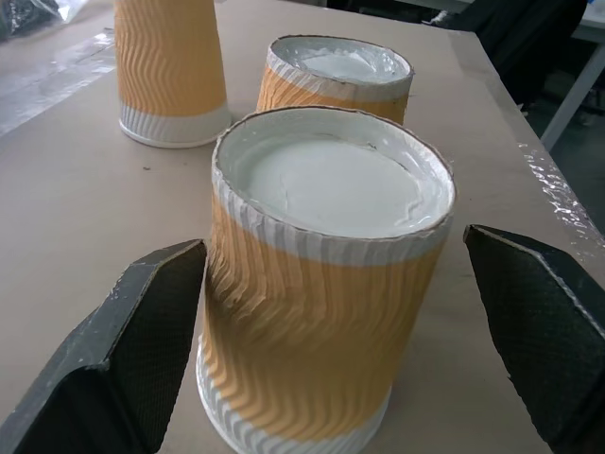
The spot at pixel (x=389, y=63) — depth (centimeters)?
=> 14.0 cm
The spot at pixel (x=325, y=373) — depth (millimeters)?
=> 81 mm
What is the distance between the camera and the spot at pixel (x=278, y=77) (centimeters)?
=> 13.4 cm
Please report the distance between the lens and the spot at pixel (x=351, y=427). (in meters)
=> 0.099 m
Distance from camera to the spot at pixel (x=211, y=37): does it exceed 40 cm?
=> no
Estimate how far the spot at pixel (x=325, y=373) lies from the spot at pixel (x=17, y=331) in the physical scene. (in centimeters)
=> 11.0 cm
